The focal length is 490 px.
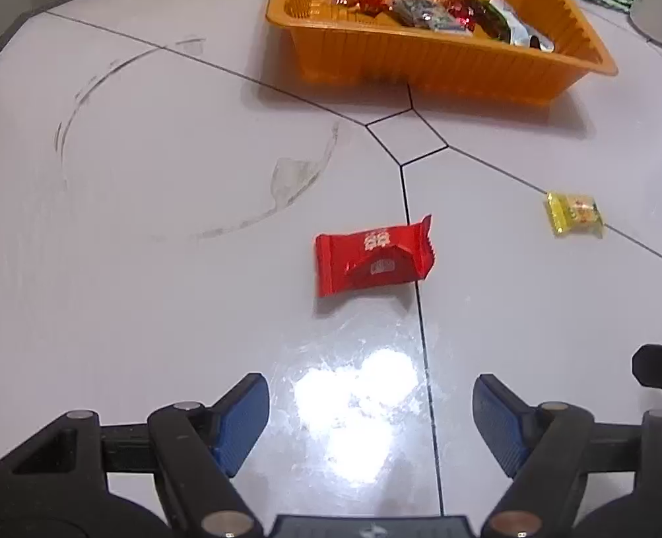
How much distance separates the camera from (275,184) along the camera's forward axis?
31.8 centimetres

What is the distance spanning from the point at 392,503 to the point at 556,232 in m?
0.212

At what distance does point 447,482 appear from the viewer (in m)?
0.231

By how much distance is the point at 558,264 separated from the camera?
0.303m

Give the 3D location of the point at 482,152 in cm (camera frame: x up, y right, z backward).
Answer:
(8.7, 11.2, -34.8)

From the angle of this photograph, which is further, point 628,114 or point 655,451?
point 628,114

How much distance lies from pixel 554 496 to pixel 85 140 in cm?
36.7

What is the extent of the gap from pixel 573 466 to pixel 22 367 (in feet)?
0.918

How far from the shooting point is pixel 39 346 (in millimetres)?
249

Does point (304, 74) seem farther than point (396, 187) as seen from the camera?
Yes

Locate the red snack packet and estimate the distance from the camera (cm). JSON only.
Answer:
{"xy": [373, 263], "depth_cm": 26.2}

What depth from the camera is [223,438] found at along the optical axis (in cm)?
10.5

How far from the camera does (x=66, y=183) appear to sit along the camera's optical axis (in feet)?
1.009

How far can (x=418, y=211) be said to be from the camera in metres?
0.315

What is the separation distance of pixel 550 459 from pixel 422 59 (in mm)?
329

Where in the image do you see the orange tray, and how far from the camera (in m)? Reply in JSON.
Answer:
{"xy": [385, 64], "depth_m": 0.351}

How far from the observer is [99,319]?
0.858ft

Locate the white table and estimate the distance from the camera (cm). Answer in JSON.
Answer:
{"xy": [121, 242], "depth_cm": 28.7}

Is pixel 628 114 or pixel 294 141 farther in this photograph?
pixel 628 114

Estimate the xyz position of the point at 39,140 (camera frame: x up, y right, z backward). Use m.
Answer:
(0.097, -0.229, -0.326)
